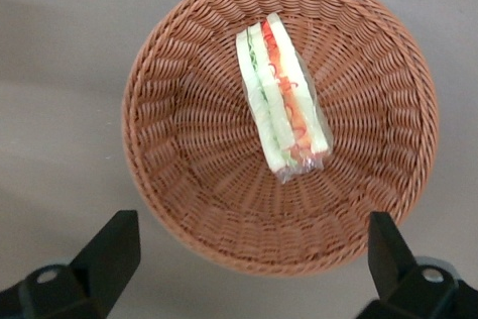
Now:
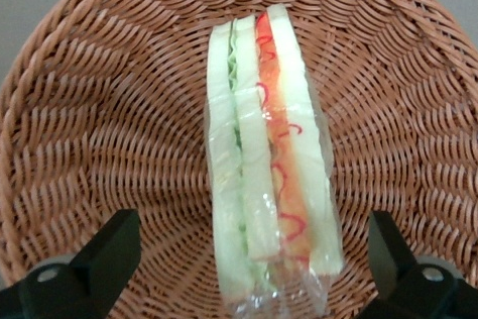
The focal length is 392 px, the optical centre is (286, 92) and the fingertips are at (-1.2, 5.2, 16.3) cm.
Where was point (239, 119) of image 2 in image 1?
[263, 85]
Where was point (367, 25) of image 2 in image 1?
[330, 14]
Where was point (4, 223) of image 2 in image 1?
[141, 172]
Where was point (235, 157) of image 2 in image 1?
[264, 105]
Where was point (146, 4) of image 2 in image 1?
[194, 29]
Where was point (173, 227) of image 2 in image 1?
[236, 163]
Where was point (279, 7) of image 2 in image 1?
[274, 15]
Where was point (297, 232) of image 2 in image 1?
[302, 134]
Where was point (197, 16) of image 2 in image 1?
[224, 29]
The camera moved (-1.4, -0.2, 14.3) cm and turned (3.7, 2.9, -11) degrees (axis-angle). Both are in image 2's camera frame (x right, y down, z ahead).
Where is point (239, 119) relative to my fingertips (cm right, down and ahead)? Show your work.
In image 1: (263, 85)
Lens distortion: small
With the camera's turn undone = (263, 85) rotated by (-3.7, -2.9, 11) degrees = (242, 104)
Shift in y = 104 - 119 = -15 px
Pixels from centre = 104 - 92 = 12 px
Depth = (focal length × move down - pixels from centre × move ahead) / shift = (392 × (-0.2) - 12 × 14.3) / (-15) = (-78.4 - 171.6) / (-15) = -250 / (-15) = 16.7 cm
Right of the camera = (x - centre x) × depth / focal length = (239 - 286) × 16.7 / 392 = -2.0 cm
Down from the camera = (y - centre y) × depth / focal length = (119 - 92) × 16.7 / 392 = 1.2 cm
Offset = (right, down, depth) - fingertips = (-2.0, 1.2, 16.7) - (-1.2, 5.2, 16.3) = (-0.8, -4.0, 0.4) cm
Between the fingers? no
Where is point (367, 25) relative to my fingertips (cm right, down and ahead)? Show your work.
In image 1: (330, 14)
Lens distortion: small
With the camera's turn undone = (330, 14) rotated by (-3.7, -2.9, 11) degrees = (321, 48)
Shift in x = 321 - 367 = -46 px
Pixels from centre = 321 - 286 = 35 px
Depth = (focal length × move right - pixels from centre × move ahead) / shift = (392 × (-1.4) - 35 × 14.3) / (-46) = (-548.8 - 500.5) / (-46) = -1049.3 / (-46) = 22.8 cm
Right of the camera = (x - centre x) × depth / focal length = (367 - 286) × 22.8 / 392 = 4.7 cm
Down from the camera = (y - centre y) × depth / focal length = (25 - 92) × 22.8 / 392 = -3.9 cm
Offset = (right, down, depth) - fingertips = (4.7, -3.9, 22.8) - (-1.2, 5.2, 16.3) = (5.9, -9.1, 6.5) cm
Between the fingers? no
